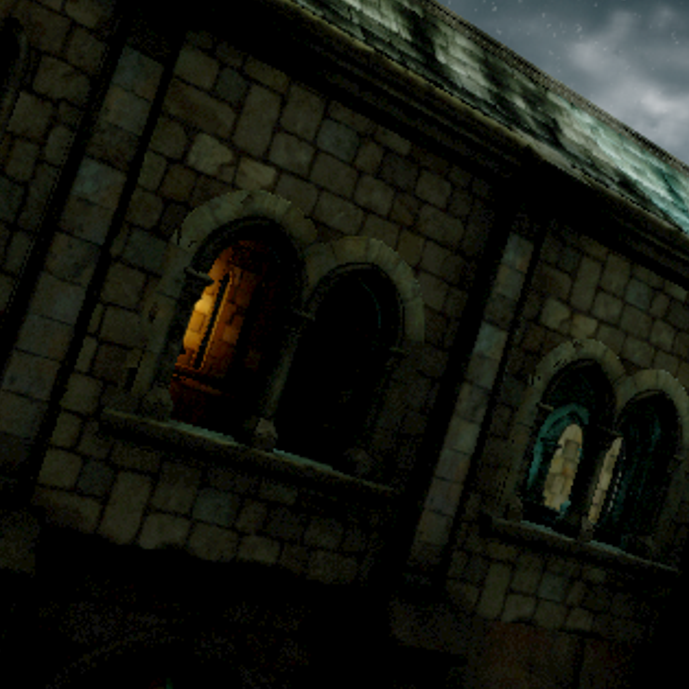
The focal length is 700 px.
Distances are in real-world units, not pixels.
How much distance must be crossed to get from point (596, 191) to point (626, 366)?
2.08 metres

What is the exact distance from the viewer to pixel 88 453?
5.16 meters

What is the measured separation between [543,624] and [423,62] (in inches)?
227

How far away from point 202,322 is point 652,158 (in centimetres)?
1147

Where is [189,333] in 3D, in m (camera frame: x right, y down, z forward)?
(-3.95, -0.30, 17.49)

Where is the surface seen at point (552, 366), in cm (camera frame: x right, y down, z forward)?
(208, 21, 717)

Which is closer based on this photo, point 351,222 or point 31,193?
point 31,193

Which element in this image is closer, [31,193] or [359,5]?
[31,193]

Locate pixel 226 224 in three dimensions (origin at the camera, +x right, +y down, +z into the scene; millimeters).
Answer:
(-953, -968, 5545)

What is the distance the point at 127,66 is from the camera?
5.15 metres

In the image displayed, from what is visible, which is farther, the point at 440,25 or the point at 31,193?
the point at 440,25

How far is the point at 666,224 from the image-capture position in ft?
24.3

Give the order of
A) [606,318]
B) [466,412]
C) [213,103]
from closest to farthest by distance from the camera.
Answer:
1. [213,103]
2. [466,412]
3. [606,318]

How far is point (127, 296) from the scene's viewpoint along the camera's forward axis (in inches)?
206

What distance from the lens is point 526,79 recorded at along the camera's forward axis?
8.17 meters

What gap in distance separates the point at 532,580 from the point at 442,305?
3.03m

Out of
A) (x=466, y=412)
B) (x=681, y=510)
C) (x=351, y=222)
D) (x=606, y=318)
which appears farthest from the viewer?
(x=681, y=510)

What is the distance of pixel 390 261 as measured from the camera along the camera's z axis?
623cm

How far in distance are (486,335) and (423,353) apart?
0.64 meters

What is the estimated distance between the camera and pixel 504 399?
272 inches

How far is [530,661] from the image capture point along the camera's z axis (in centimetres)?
725

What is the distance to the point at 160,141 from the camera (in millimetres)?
5268

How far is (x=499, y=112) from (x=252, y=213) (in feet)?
9.77
